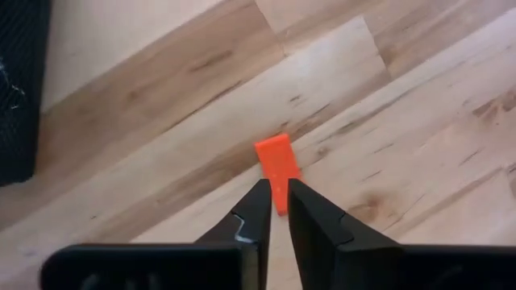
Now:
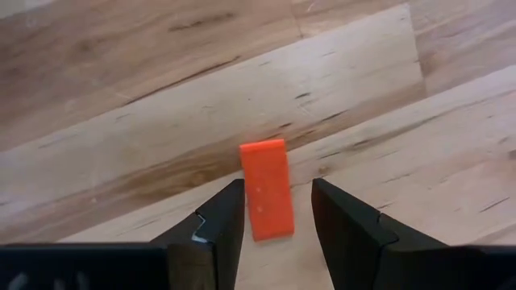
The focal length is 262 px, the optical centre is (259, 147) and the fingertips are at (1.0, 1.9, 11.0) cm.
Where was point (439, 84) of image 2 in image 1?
[401, 69]
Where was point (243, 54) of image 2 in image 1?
[243, 78]
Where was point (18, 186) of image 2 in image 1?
[101, 203]
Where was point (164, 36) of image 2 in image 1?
[186, 76]
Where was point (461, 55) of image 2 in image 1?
[413, 43]
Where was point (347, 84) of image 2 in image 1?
[327, 84]
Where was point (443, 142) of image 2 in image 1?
[414, 113]
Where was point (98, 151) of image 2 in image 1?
[153, 167]
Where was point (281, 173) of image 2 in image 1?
[290, 161]
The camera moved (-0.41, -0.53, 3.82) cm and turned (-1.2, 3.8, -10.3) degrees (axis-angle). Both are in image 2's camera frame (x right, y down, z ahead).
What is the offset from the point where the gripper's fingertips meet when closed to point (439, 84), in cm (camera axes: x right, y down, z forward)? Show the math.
Same point in image 1: (401, 69)
Lens distortion: small
Without the rotation = (401, 69) rotated by (1.2, -3.8, 10.3) degrees = (392, 90)
Shift in x = 392 - 439 = -47 px
Pixels from centre = 392 - 259 = 133 px
Depth = (focal length × move right - pixels from centre × move ahead) / shift = (262 × (-0.41) - 133 × 3.82) / (-47) = (-107.42 - 508.06) / (-47) = -615.48 / (-47) = 13.1 cm
Right of the camera = (x - centre x) × depth / focal length = (439 - 259) × 13.1 / 262 = 9.0 cm
Down from the camera = (y - centre y) × depth / focal length = (84 - 147) × 13.1 / 262 = -3.1 cm
Offset = (right, down, depth) - fingertips = (9.0, -3.1, 13.1) - (1.0, 1.9, 11.0) = (8.0, -5.0, 2.1) cm
Between the fingers? no
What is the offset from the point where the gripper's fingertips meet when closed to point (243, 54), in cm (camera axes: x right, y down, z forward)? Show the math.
Same point in image 1: (243, 78)
Lens distortion: small
Without the rotation = (243, 78) rotated by (1.2, -3.8, 10.3) degrees = (239, 68)
Shift in y = 68 - 54 = 14 px
Pixels from centre = 68 - 147 = -79 px
Depth = (focal length × move down - pixels from centre × move ahead) / shift = (262 × (-0.53) - (-79) × 3.82) / 14 = (-138.86 - (-301.78)) / 14 = 162.92 / 14 = 11.6 cm
Right of the camera = (x - centre x) × depth / focal length = (243 - 259) × 11.6 / 262 = -0.7 cm
Down from the camera = (y - centre y) × depth / focal length = (54 - 147) × 11.6 / 262 = -4.1 cm
Offset = (right, down, depth) - fingertips = (-0.7, -4.1, 11.6) - (1.0, 1.9, 11.0) = (-1.7, -6.0, 0.6) cm
Between the fingers? no
